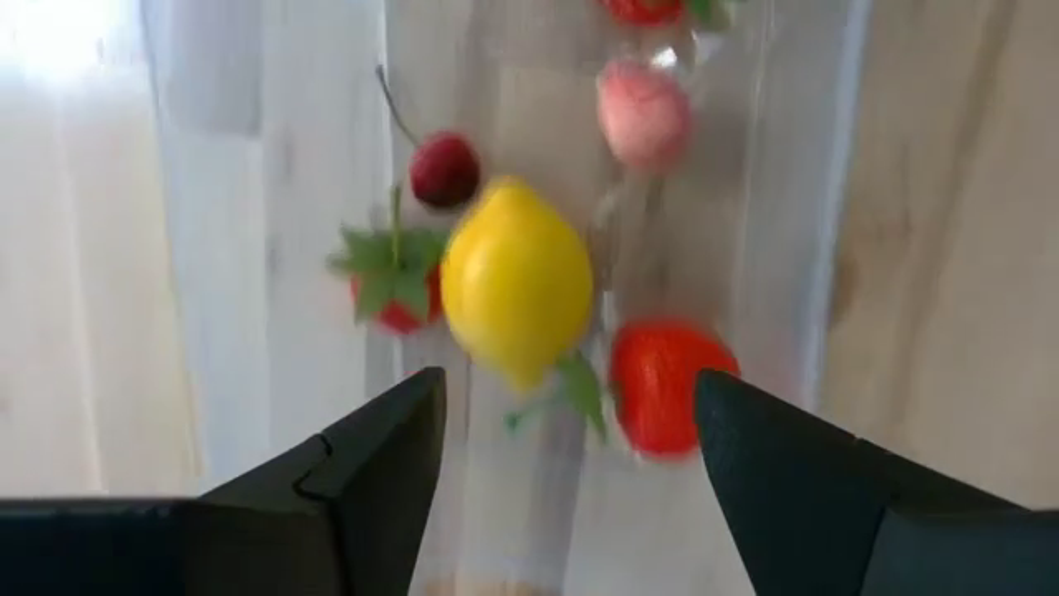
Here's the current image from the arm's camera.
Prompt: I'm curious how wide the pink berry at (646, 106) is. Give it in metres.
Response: 0.026 m

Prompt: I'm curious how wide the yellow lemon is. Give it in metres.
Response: 0.047 m

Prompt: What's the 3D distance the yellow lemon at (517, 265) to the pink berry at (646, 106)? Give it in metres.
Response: 0.055 m

